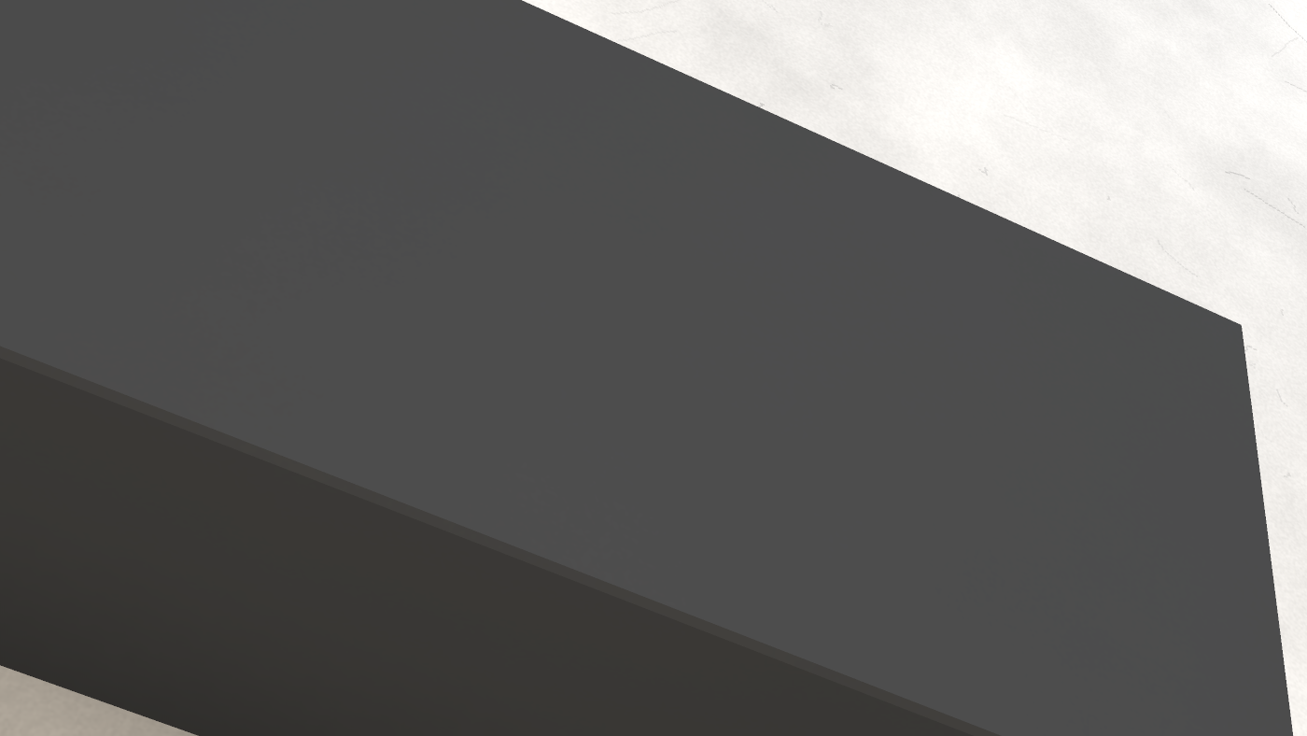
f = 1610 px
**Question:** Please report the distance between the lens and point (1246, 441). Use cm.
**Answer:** approximately 23.2 cm

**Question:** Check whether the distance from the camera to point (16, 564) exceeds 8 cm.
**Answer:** yes

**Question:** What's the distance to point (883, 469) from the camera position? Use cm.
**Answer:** approximately 19.9 cm

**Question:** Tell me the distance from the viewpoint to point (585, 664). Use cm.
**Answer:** approximately 18.3 cm

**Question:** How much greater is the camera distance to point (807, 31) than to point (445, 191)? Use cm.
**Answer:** approximately 16.9 cm

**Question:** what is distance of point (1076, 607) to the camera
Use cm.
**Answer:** approximately 19.8 cm

